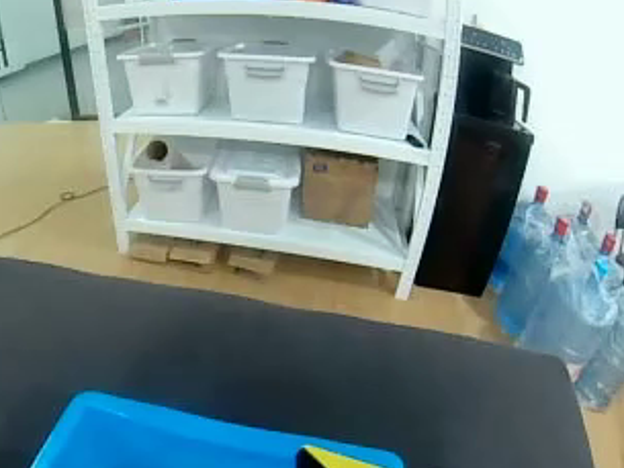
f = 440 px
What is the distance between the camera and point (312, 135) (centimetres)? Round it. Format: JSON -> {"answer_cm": 133}
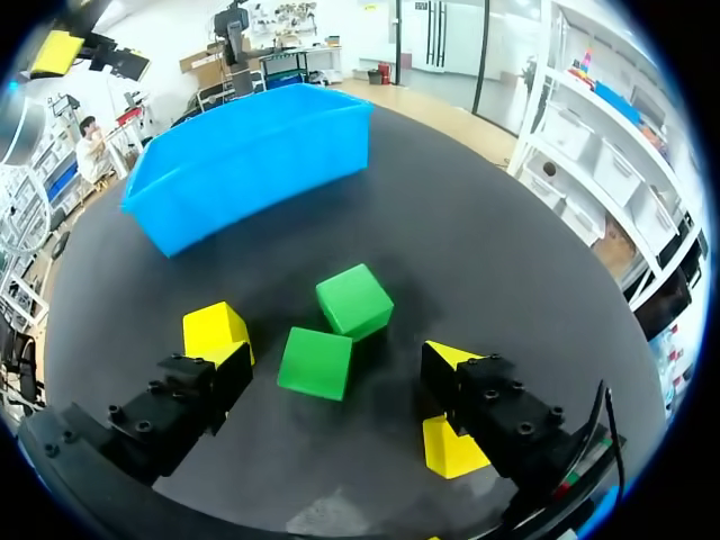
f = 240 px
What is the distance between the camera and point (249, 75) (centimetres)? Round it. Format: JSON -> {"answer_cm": 152}
